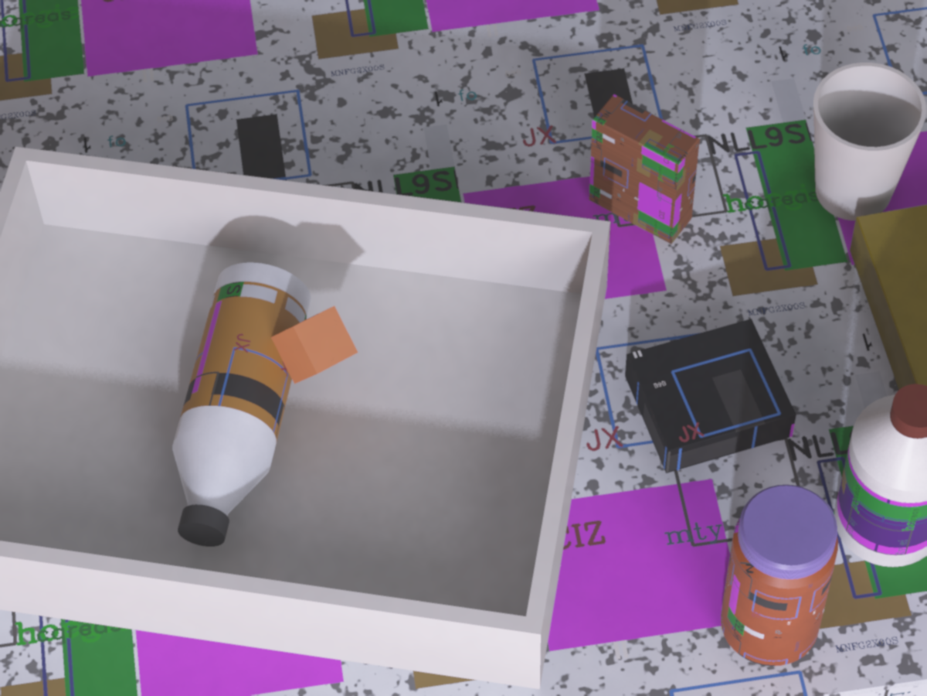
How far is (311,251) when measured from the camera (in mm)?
1631

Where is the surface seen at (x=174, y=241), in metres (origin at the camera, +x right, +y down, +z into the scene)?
(-0.198, -0.073, 1.648)

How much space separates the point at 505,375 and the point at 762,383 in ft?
0.553

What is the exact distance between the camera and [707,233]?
1647 millimetres

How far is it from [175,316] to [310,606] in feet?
0.915

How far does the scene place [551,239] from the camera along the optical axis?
1.572 metres

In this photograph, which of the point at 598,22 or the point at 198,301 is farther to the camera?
the point at 598,22

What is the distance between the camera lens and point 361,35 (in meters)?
1.749

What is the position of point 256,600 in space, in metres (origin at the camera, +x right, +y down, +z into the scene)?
(-0.123, 0.150, 1.428)

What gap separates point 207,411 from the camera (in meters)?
1.502

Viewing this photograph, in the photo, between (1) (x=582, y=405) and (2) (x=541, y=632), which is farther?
(1) (x=582, y=405)

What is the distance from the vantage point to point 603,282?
1581mm

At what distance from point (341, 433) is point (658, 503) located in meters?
0.210

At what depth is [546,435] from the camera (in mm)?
1559

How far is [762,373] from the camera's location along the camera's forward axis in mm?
1551

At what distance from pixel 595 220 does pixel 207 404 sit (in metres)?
0.279

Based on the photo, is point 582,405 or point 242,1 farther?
point 242,1
